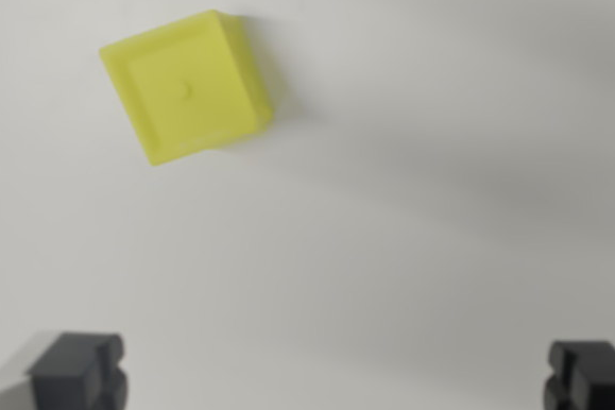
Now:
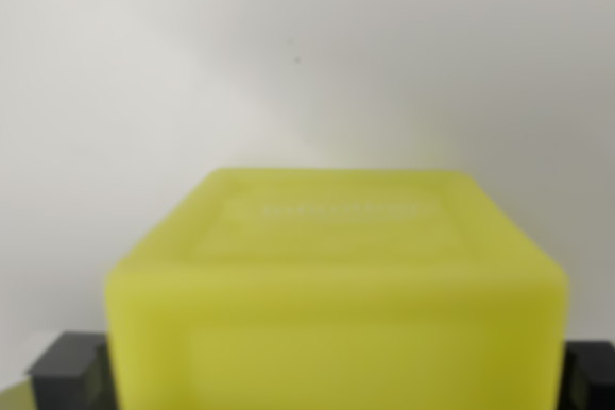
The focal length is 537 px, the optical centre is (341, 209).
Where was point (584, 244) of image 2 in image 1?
[296, 30]
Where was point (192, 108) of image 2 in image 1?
[123, 26]
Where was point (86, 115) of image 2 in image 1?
[85, 42]
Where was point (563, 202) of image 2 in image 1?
[280, 15]
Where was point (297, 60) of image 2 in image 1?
out of view
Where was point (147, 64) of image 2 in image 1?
[101, 14]
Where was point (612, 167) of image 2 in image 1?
out of view
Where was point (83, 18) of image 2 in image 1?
[73, 4]
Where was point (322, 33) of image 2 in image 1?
out of view
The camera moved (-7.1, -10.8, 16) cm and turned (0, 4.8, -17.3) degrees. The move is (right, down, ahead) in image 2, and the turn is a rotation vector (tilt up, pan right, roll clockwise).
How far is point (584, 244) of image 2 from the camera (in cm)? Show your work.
In image 1: (296, 30)
Lens distortion: small
Without the rotation = (296, 30) rotated by (0, -4.8, 17.3) degrees = (307, 17)
Shift in x = 307 - 584 = -277 px
Pixels from centre = 307 - 341 = -34 px
Depth = (focal length * move right - pixels from centre * move ahead) / shift = (537 * (-7.1) - (-34) * 16) / (-277) = (-3812.7 - (-544)) / (-277) = -3268.7 / (-277) = 11.8 cm
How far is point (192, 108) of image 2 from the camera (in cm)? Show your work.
In image 1: (123, 26)
Lens distortion: small
Without the rotation = (123, 26) rotated by (0, -4.8, 17.3) degrees = (137, -46)
Shift in y = -46 - 108 = -154 px
Pixels from centre = -46 - 209 = -255 px
Depth = (focal length * move down - pixels from centre * move ahead) / shift = (537 * (-10.8) - (-255) * 16) / (-154) = (-5799.6 - (-4080)) / (-154) = -1719.6 / (-154) = 11.2 cm
